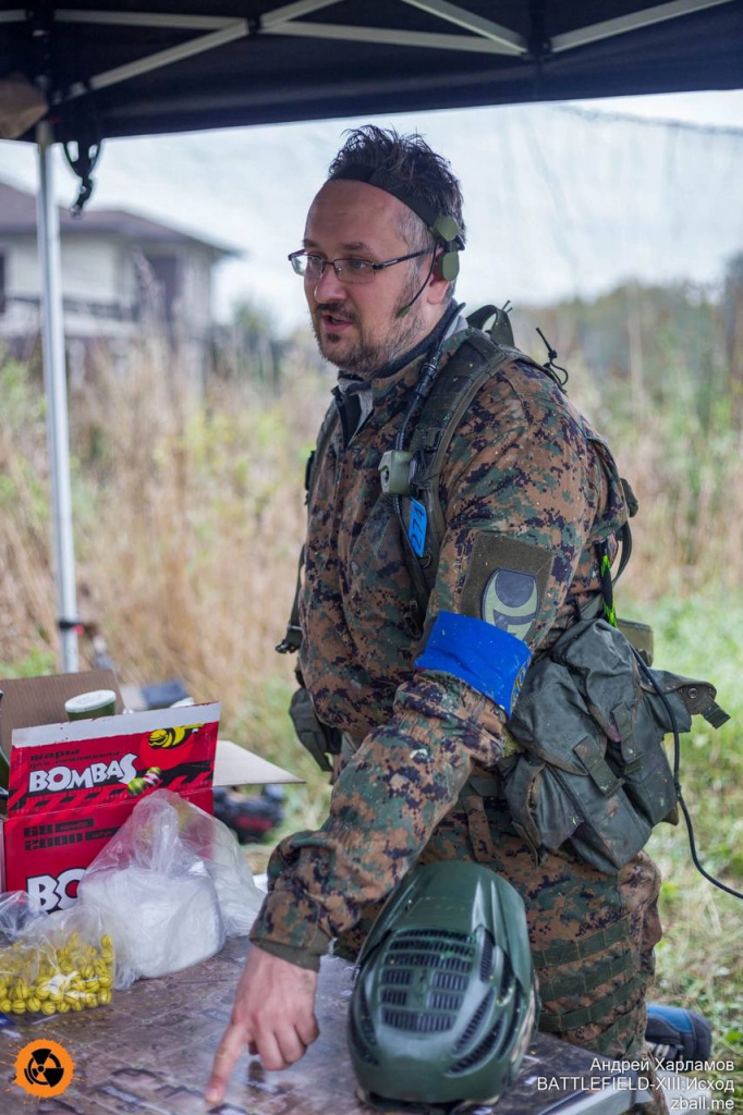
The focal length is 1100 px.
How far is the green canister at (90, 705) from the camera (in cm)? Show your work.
Opposite edges: (64, 708), (117, 699)
True size ~ 11.2 cm
Apparent size = sqrt((117 - 64)**2 + (708 - 699)**2) = 54 px
Distance from the camera = focal length * true size / apparent size = 1100 * 11.2 / 54 = 228.1 cm
